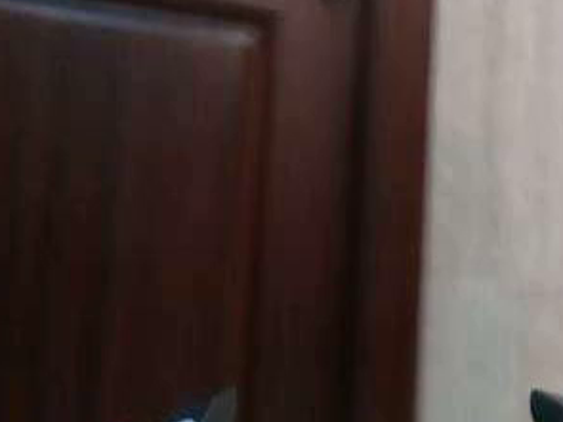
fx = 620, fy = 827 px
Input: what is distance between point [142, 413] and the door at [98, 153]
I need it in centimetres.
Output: I'd say 25.9 cm.
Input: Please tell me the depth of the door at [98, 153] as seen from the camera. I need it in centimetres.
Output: Somewhere near 84.5 cm.
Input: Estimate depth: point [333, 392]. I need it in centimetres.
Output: 83.6 cm, roughly.
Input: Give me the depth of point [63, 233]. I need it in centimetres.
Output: 83.6 cm, roughly.
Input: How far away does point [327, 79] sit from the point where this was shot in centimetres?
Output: That's 87.4 cm.
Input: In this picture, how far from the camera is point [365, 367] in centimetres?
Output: I'd estimate 75.1 cm.
